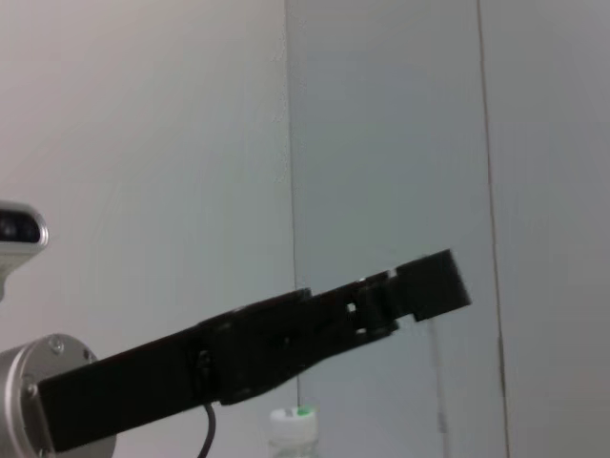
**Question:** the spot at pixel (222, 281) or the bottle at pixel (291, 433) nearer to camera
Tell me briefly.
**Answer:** The bottle at pixel (291, 433), it seems.

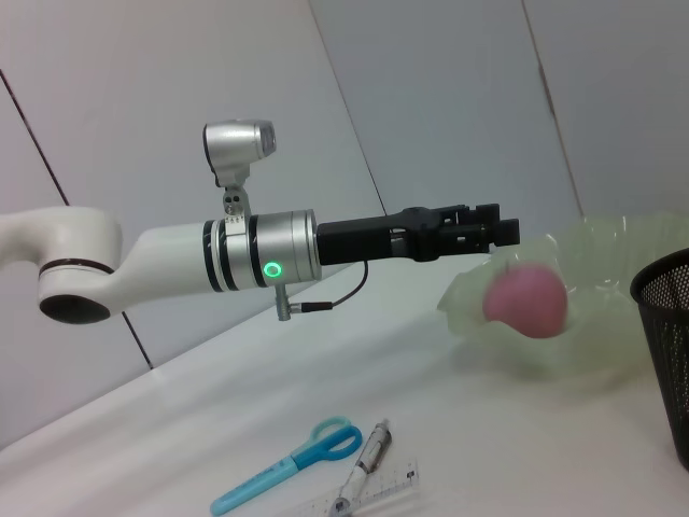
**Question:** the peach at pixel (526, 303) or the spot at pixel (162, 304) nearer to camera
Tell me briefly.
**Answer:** The peach at pixel (526, 303), it seems.

